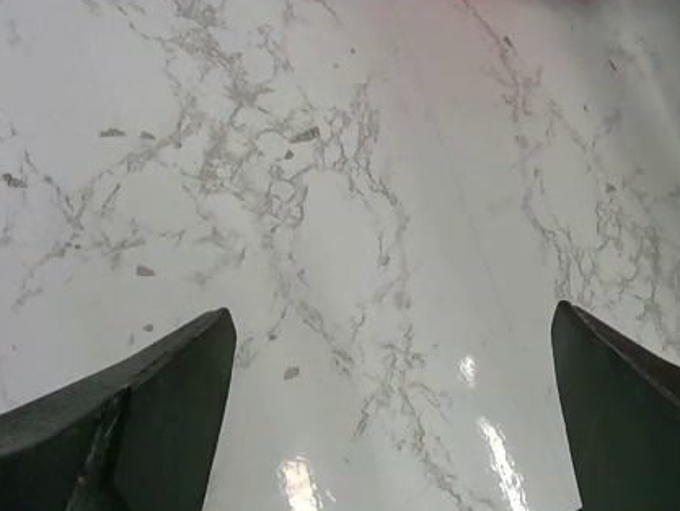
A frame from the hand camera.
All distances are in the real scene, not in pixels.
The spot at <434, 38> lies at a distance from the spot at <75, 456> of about 20 in.
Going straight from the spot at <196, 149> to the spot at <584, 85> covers 15 in.
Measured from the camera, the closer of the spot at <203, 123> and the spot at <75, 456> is the spot at <75, 456>.
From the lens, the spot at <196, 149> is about 17 in away.
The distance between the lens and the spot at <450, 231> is 19 in.
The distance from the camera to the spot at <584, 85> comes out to 23 in.
